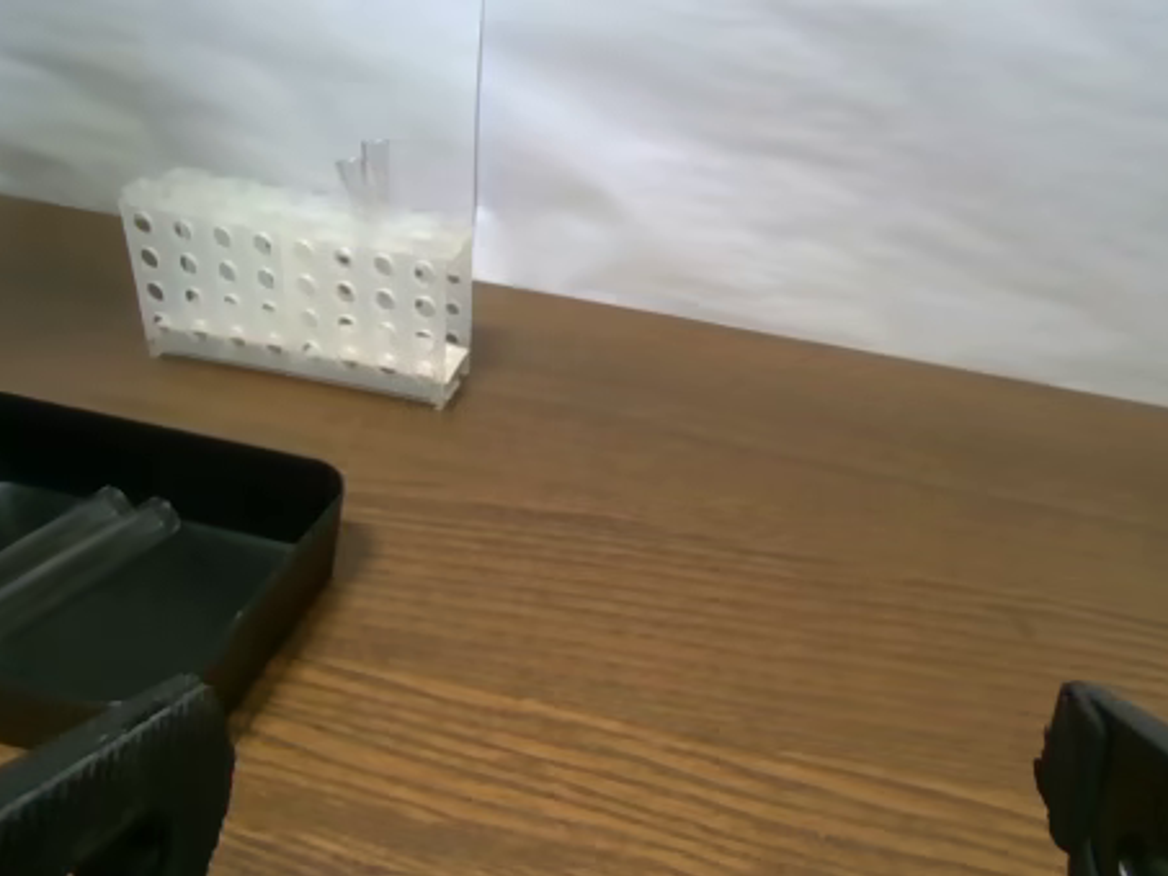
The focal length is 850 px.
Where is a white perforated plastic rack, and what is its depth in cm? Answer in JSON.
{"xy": [295, 287], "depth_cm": 46.5}
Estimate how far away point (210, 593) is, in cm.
33.9
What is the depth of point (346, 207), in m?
0.479
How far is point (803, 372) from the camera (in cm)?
58.8
